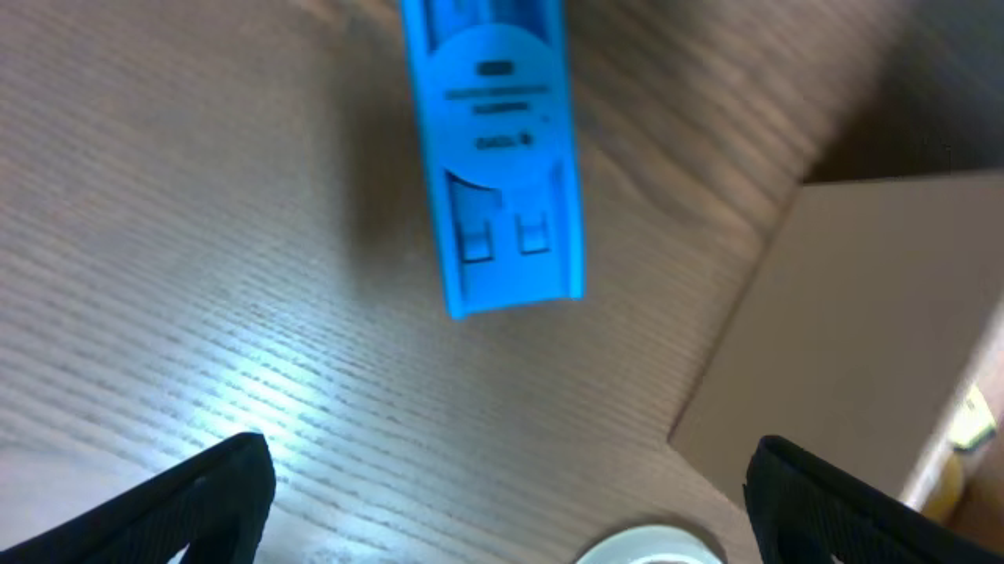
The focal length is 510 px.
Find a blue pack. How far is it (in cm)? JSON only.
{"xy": [487, 44], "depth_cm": 16.6}
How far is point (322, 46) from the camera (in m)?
0.179
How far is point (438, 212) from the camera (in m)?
0.172
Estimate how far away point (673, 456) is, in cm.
23.7
